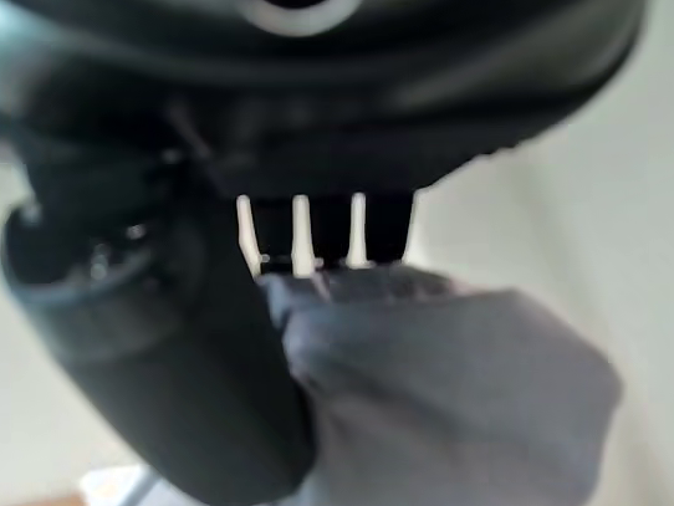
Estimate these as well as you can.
Compare the depth of the surface at (355,400) and the surface at (470,55); which is closer to the camera? -> the surface at (470,55)
Looking from the camera, how much further away is the surface at (409,330) than the surface at (190,381)? -> ~40 millimetres
For the surface at (534,435) and the surface at (173,275), how much farther from the camera is the first? -> ~40 millimetres
